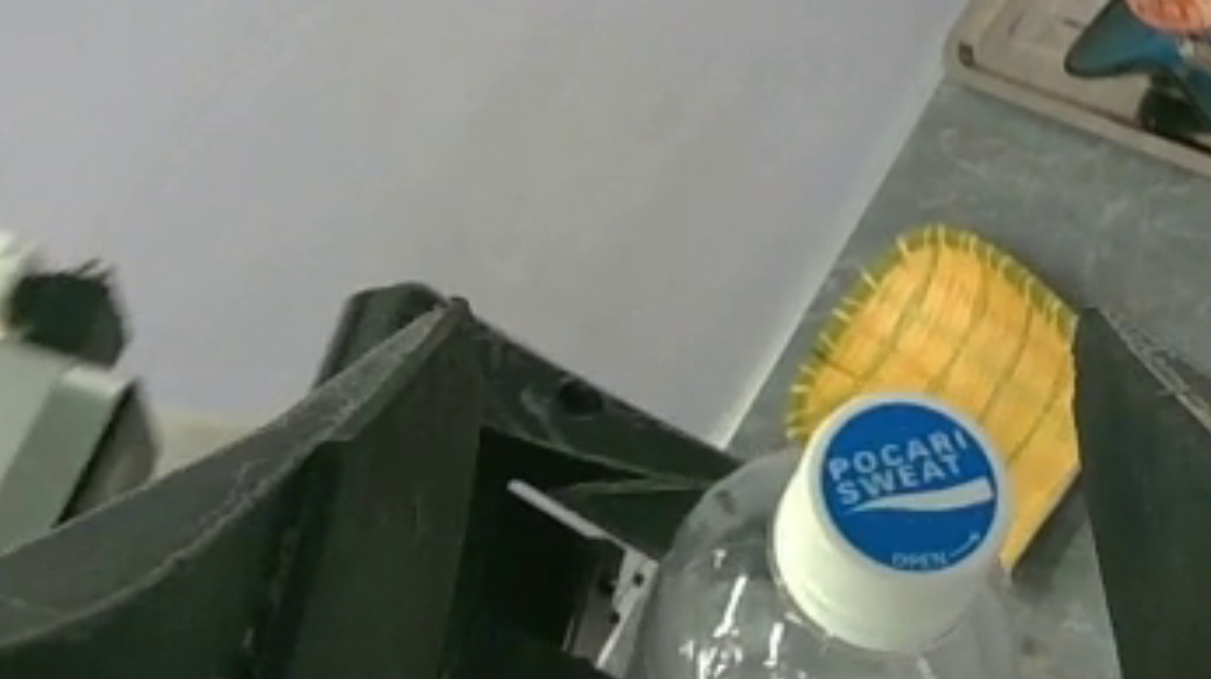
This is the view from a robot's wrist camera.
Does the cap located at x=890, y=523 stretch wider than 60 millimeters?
No
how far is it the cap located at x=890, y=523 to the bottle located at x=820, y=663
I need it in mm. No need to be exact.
39
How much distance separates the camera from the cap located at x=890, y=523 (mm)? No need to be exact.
179
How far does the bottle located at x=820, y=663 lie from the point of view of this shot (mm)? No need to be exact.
205
